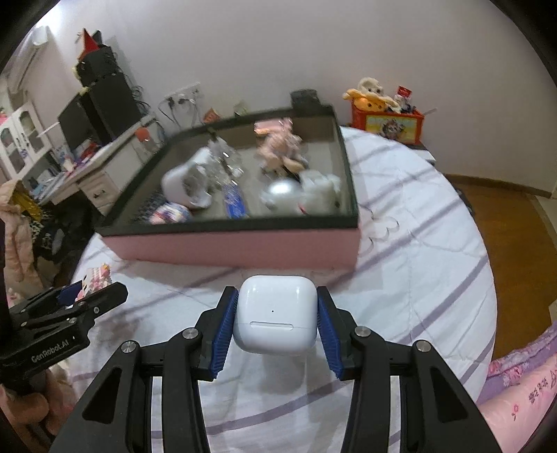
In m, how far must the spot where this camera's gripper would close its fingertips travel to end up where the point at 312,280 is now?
0.046

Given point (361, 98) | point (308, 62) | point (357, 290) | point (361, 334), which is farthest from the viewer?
point (308, 62)

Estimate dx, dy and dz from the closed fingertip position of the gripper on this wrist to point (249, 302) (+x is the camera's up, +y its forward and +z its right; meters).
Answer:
(0.005, -0.025, -0.013)

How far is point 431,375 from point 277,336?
0.072 metres

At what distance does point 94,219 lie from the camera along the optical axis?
4.422 feet

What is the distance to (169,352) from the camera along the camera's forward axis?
6.4 cm

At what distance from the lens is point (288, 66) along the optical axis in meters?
0.798

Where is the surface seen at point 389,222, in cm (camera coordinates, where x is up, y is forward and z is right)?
(1.6, 18.2, 10.9)

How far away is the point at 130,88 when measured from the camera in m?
0.831

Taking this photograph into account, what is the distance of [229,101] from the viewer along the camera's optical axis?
3.203ft

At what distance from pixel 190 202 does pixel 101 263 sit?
16.8cm

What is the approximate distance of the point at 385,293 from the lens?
0.470 feet

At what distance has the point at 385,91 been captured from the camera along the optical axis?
31.73 inches

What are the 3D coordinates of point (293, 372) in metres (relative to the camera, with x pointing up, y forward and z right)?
(-0.089, 0.123, 0.013)

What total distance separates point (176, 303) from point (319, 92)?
1.122m

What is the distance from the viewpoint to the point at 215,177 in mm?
270

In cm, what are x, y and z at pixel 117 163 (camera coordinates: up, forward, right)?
(37.7, 81.3, -78.1)

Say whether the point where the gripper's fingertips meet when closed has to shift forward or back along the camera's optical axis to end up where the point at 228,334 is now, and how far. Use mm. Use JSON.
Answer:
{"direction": "back", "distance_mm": 37}

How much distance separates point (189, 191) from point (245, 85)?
0.999 meters

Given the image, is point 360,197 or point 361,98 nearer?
point 360,197

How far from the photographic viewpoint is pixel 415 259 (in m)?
0.152

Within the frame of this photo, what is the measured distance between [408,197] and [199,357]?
0.758 ft

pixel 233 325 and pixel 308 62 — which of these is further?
pixel 308 62

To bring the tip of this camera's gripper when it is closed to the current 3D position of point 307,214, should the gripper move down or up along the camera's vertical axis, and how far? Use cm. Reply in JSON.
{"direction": "up", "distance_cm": 5.1}

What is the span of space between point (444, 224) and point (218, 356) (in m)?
0.219

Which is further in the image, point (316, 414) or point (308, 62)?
point (308, 62)

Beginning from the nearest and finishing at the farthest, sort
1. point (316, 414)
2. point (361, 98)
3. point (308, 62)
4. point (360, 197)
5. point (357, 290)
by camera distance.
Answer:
point (316, 414) → point (357, 290) → point (360, 197) → point (361, 98) → point (308, 62)
